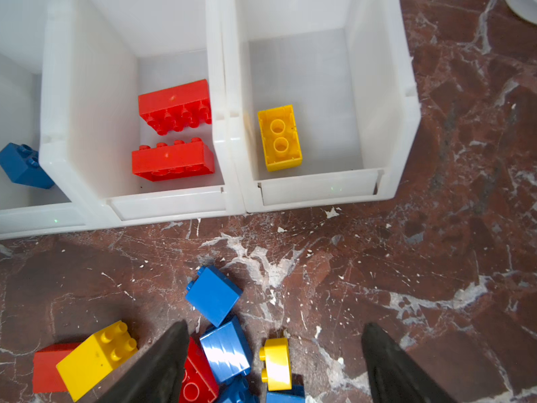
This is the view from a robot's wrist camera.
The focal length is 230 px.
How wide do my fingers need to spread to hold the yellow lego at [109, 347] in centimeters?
Roughly 3.2 centimetres.

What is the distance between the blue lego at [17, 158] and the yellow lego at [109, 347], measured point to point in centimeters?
Roughly 18.0 centimetres.

